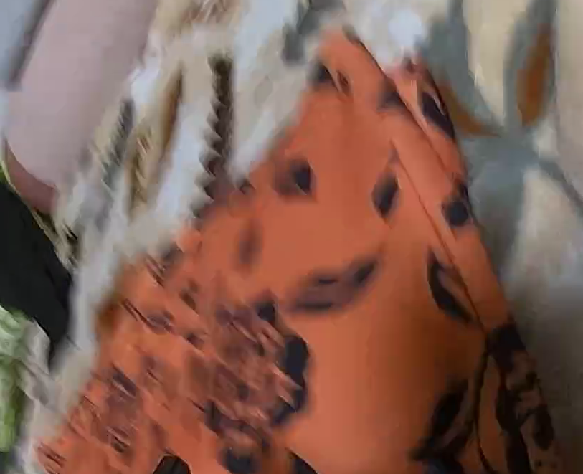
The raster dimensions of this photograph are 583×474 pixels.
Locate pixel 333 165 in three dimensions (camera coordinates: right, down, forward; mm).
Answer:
(16, -28, 165)

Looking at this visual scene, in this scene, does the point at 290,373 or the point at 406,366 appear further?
the point at 290,373

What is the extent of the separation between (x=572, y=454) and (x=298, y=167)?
5.71 inches

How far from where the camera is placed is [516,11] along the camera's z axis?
0.452 ft

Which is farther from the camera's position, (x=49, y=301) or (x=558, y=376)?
(x=49, y=301)

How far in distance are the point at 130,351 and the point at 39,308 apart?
432 millimetres

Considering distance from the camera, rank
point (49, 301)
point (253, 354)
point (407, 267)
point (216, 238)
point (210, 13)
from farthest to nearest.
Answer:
point (49, 301)
point (210, 13)
point (216, 238)
point (253, 354)
point (407, 267)

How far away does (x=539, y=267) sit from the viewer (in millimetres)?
114

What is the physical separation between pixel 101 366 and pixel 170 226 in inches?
4.96

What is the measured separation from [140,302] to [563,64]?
0.269m

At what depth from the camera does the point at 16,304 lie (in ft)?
1.998

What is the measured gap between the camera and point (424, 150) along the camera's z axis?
0.135 metres

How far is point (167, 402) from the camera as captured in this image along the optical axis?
220 millimetres

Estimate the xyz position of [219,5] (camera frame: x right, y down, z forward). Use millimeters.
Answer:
(-74, -248, 412)

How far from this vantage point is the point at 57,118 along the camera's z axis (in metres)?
0.596

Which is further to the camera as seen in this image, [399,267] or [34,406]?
[34,406]

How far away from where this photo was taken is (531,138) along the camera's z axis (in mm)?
128

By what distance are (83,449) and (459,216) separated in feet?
1.196

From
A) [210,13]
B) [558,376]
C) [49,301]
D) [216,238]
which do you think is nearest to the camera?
[558,376]

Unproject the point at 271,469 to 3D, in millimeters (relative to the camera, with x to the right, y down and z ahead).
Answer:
(-8, 84, 144)

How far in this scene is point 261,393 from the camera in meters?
0.161

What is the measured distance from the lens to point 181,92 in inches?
16.40

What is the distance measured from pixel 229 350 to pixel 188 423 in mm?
48
